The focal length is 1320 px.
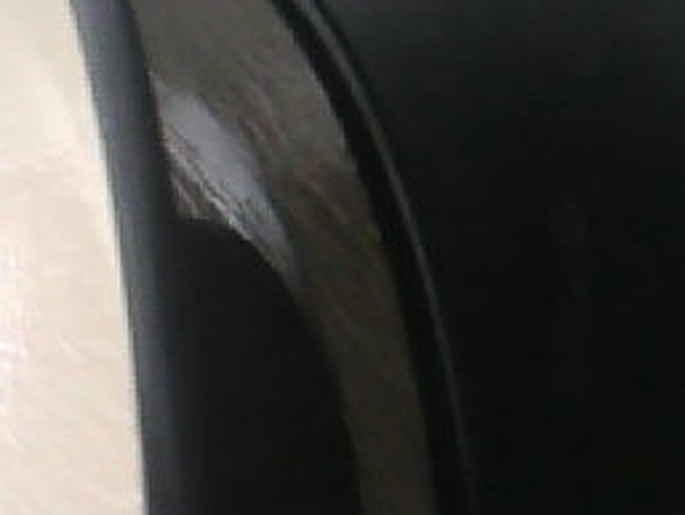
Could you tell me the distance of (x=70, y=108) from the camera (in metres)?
0.184

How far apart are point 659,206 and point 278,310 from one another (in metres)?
0.050

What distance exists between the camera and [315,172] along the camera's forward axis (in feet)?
0.565

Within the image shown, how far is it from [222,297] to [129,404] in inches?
0.84

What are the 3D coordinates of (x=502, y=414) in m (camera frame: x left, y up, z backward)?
(-0.020, -0.020, -0.174)

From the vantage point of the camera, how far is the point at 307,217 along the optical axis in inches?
6.88

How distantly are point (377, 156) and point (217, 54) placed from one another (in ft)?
0.113

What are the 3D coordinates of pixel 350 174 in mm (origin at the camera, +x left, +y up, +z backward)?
(-1, 10, -166)

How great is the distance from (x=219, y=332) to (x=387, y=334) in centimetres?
2.5

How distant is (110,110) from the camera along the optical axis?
11.0 cm

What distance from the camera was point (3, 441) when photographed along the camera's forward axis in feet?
0.711

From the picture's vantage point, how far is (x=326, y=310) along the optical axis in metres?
0.172

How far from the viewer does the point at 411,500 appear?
15.6 centimetres

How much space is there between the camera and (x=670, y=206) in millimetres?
162

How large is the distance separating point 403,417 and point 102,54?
0.214 feet

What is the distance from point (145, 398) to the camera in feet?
0.330

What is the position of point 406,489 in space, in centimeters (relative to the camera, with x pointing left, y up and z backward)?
(-0.7, -2.7, -15.7)

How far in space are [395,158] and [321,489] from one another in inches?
1.88
